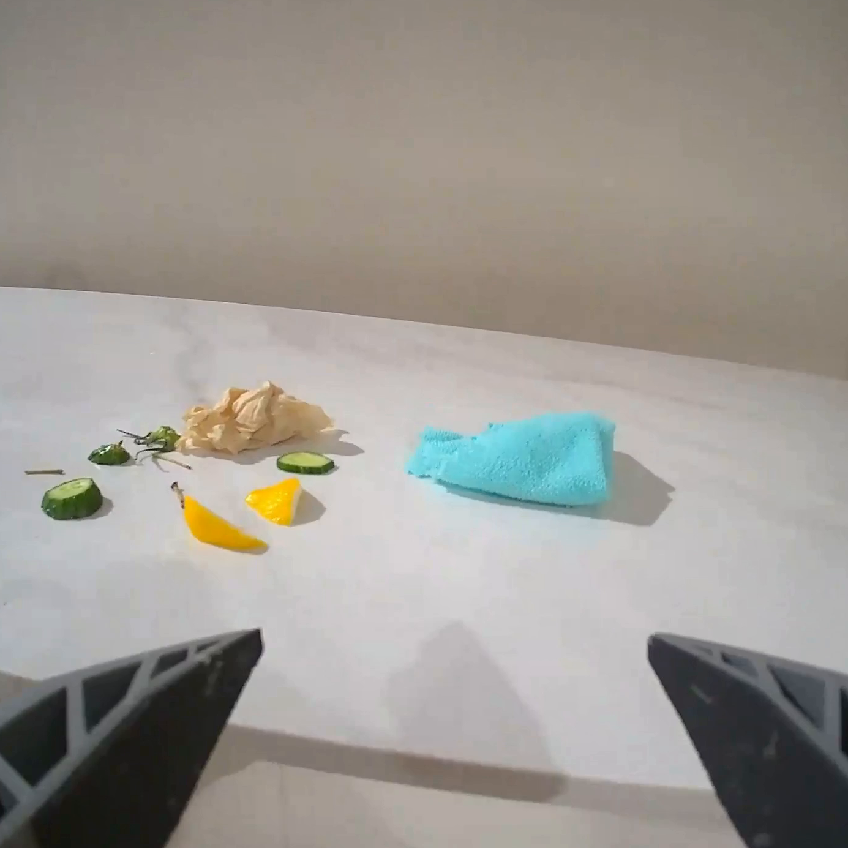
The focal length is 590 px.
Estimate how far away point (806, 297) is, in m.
1.050
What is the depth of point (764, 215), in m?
0.999
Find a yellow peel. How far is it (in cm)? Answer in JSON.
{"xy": [273, 504], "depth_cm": 26.2}
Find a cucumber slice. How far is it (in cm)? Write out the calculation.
Location: (72, 500)
Opposite edges: (41, 508), (100, 492)
Apparent span = sqrt((100 - 41)^2 + (508 - 492)^2) = 61 px
Actual span: about 2.6 cm
Distance = focal length * actual span / apparent span = 590 * 2.6 / 61 = 25.1 cm
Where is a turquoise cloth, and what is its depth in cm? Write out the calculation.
Location: (551, 458)
Opposite edges: (409, 459), (611, 459)
Apparent span = 611 - 409 = 202 px
Actual span: about 10.9 cm
Distance = focal length * actual span / apparent span = 590 * 10.9 / 202 = 31.8 cm
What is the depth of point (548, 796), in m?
0.148
